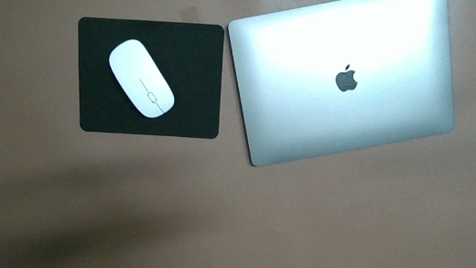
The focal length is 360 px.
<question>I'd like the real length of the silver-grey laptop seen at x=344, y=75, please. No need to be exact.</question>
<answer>approx. 12 inches</answer>
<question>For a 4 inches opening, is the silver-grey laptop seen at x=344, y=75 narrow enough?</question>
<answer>no</answer>
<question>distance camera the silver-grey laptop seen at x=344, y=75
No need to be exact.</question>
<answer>approx. 20 inches</answer>
